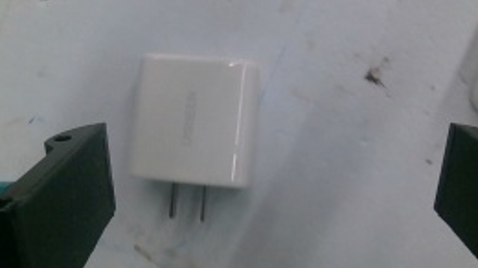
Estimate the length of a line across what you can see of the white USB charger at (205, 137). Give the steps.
Physical span ≈ 4.4 cm
Edge pixels: (133, 130), (250, 142)
Apparent span = √((250 − 133)² + (142 − 130)²) = 118 px
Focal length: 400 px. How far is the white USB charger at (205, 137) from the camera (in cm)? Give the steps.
Depth = focal length × physical span ÷ apparent span = 400 × 4.4 ÷ 118 = 14.9 cm
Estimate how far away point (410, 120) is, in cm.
16.8
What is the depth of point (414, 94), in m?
0.17
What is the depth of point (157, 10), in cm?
18.0
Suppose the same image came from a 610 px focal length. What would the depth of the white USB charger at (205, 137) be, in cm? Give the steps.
Depth = focal length × physical span ÷ apparent span = 610 × 4.4 ÷ 118 = 22.7 cm
